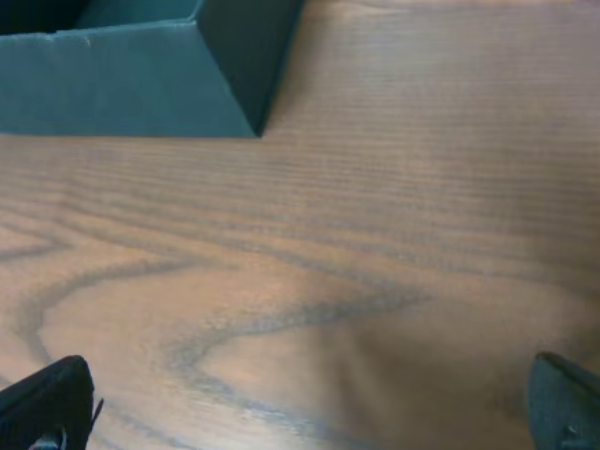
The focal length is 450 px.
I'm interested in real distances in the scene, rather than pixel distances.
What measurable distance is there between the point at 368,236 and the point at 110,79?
0.149 m

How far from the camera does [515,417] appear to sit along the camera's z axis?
156 mm

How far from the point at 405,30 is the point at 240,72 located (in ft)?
0.349

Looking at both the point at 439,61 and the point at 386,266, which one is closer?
the point at 386,266

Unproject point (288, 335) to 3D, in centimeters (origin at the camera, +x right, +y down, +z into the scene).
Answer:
(-0.5, 4.7, 19.2)

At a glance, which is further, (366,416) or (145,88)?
(145,88)

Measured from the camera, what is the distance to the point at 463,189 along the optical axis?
0.203 meters

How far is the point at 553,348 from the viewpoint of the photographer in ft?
0.534

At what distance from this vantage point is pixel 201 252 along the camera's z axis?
223 millimetres

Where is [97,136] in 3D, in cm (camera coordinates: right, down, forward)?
(-13.0, -5.6, 28.6)

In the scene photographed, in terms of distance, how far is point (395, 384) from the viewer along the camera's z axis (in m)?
0.171

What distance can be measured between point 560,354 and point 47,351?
0.227 m

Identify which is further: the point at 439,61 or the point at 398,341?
the point at 439,61

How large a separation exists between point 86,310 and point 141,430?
7.0cm

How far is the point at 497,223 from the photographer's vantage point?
19.1 centimetres

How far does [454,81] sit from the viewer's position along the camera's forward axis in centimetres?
23.4

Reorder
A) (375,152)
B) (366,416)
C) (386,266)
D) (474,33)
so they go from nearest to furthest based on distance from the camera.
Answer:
(366,416) → (386,266) → (375,152) → (474,33)

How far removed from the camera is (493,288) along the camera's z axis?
7.05 inches

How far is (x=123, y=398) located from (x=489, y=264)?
6.63 inches

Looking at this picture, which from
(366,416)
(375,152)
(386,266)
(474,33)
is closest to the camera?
(366,416)

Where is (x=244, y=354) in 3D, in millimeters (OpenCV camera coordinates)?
(-24, 56, 192)

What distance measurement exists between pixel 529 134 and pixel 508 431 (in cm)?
13.2

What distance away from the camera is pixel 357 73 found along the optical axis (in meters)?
0.254
